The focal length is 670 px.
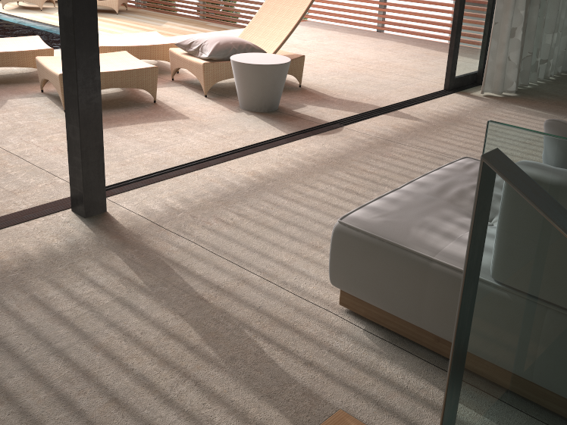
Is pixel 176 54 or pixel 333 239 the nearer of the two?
pixel 333 239

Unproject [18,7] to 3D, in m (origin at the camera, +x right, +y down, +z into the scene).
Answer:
(-4.98, -3.86, 12.28)

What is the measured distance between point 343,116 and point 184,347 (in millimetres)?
3203

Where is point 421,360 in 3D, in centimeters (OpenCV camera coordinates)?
(46, 50, 232)

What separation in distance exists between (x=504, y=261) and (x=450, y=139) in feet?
10.7

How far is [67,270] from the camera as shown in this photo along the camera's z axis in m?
2.76

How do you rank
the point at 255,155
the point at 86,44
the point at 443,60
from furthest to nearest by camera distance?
the point at 443,60
the point at 255,155
the point at 86,44

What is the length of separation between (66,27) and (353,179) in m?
1.79

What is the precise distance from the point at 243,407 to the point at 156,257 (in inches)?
39.9

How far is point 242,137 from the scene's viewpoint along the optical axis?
15.0 ft

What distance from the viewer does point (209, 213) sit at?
3.34 meters

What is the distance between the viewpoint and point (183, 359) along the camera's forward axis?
2.26m

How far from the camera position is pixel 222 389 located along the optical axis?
213 cm

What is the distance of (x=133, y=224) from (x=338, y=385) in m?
1.43

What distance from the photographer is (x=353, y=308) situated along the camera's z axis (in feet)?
8.34

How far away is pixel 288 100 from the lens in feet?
18.2

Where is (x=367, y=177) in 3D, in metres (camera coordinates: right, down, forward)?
(0.49, -0.20, 3.90)

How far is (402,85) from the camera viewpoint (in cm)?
624

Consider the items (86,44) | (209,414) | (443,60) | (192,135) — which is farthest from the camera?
(443,60)

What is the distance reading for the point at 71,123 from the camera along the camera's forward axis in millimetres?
3070

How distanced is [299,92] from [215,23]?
20.2ft

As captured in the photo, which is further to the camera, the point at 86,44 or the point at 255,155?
the point at 255,155
